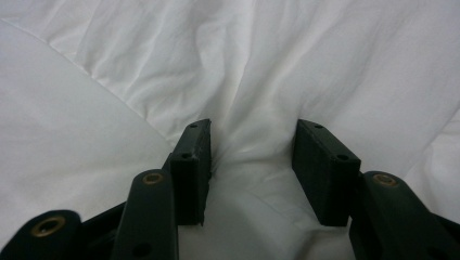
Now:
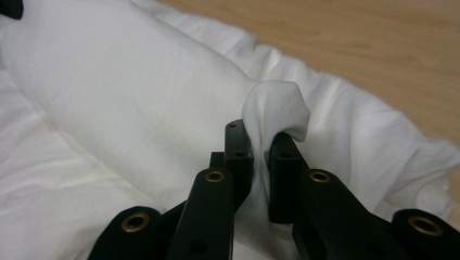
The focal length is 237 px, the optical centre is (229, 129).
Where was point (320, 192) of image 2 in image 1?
on the gripper
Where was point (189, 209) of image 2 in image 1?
on the gripper
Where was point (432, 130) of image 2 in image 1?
out of view
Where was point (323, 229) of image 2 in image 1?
on the gripper
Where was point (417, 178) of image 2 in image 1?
out of view
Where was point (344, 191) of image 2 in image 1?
on the gripper
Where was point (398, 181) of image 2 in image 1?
out of view
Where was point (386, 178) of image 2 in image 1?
out of view
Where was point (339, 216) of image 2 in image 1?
on the gripper
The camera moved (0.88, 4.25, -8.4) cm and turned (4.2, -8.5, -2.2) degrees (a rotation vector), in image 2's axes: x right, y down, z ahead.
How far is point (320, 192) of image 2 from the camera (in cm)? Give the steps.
Same point in image 1: it moves with the camera, so can't triangulate
Estimated depth ≈ 6.2 cm
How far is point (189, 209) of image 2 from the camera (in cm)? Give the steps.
Same point in image 1: it moves with the camera, so can't triangulate
Estimated depth ≈ 5.8 cm
